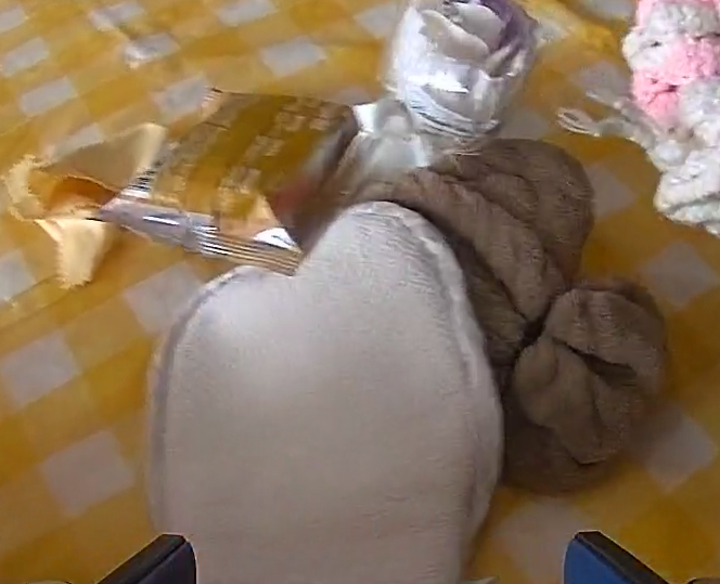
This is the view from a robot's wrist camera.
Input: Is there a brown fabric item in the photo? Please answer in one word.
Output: Yes
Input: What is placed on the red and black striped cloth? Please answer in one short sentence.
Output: The cloth is not red and black striped; it is yellow and white checked, and it holds soft fabric items and packets.
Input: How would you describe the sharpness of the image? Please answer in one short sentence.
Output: The image is somewhat soft, with visible blur in places.
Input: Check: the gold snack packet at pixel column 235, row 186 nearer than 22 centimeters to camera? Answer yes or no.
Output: no
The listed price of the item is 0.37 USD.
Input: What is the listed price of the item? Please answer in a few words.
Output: 0.37 USD
